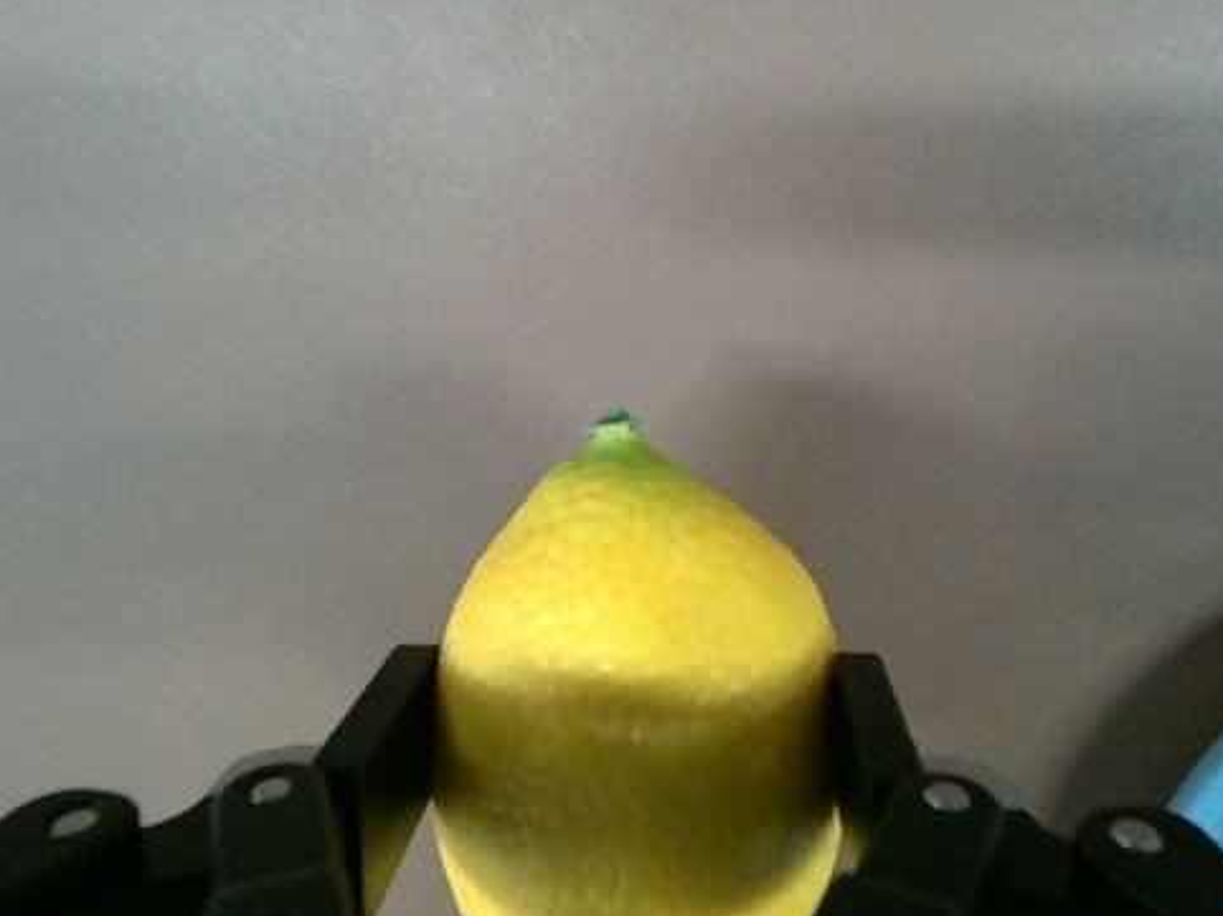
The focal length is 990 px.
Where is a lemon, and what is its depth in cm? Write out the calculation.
Pixel: (643, 643)
Edges: (440, 681), (825, 681)
Span in pixels = 825 - 440 = 385 px
True span ≈ 5.8 cm
Distance = focal length * true span / span in pixels = 990 * 5.8 / 385 = 14.9 cm
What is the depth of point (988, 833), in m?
0.107
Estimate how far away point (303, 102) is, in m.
0.220
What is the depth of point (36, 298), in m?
0.233
